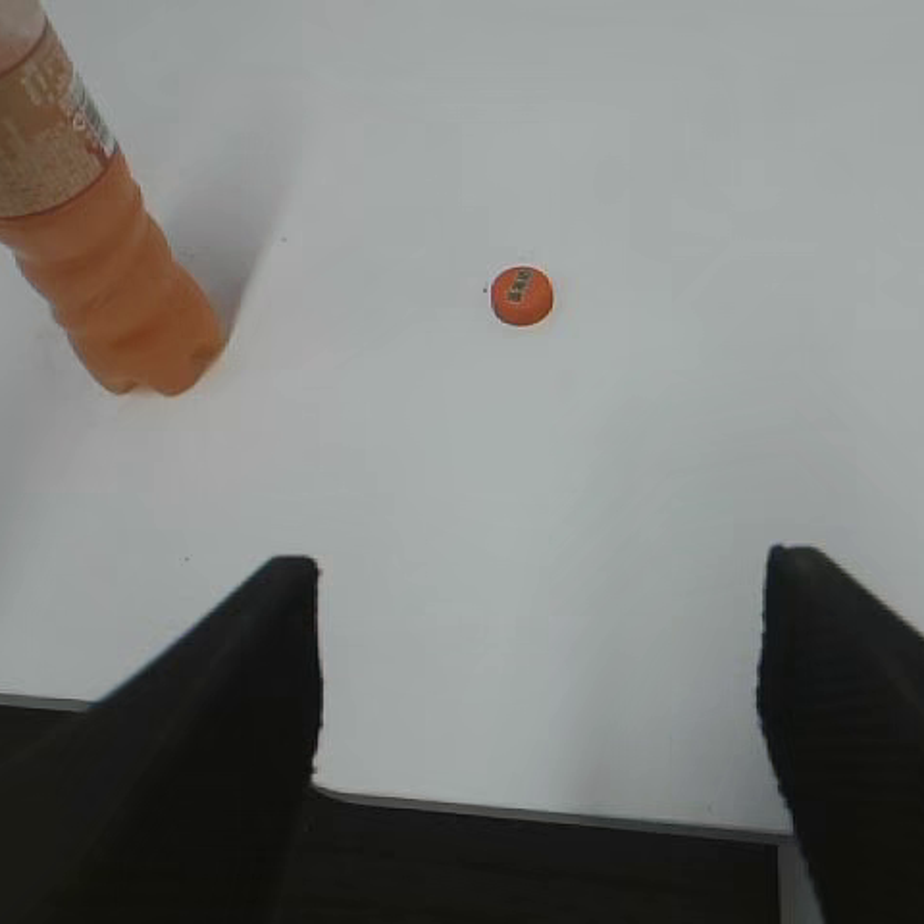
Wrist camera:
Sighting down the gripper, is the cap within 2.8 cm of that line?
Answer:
No.
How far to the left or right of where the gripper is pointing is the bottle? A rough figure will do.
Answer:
About 17 cm left, I think.
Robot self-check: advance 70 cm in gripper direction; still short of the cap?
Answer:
No.
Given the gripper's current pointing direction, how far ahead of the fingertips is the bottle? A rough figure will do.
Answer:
I'd say 26 cm.
